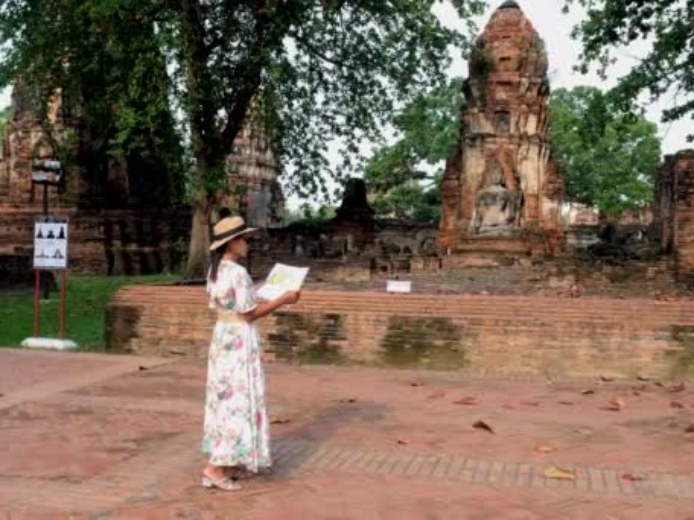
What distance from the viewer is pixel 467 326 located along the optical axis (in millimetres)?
9178

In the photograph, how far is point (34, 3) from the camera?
15653 mm

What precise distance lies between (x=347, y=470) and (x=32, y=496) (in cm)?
182

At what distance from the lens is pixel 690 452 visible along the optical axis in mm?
5892

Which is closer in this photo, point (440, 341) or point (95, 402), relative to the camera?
point (95, 402)

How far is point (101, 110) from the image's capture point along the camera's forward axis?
1747cm

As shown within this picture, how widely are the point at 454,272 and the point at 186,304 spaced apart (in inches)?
343

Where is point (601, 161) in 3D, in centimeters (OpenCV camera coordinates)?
(1341, -517, 4621)

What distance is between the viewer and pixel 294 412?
7.16m

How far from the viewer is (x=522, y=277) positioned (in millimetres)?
16442

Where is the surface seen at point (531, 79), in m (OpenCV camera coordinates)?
(4.74, -4.62, 22.47)

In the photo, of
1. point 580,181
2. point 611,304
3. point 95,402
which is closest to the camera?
point 95,402

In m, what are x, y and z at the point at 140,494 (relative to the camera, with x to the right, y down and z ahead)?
(-1.14, 1.30, 4.82)

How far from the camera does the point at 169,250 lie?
29.3 metres

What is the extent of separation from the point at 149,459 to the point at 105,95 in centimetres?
1233

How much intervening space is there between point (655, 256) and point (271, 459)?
743 inches

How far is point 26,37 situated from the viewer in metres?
15.8

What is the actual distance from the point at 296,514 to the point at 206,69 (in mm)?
11777

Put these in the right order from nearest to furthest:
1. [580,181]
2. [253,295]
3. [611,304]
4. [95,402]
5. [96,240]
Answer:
1. [253,295]
2. [95,402]
3. [611,304]
4. [96,240]
5. [580,181]

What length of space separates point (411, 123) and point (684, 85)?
5.74 meters

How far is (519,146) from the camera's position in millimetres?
22548

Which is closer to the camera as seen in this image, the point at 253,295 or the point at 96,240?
the point at 253,295

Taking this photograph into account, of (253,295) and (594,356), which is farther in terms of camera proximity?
(594,356)
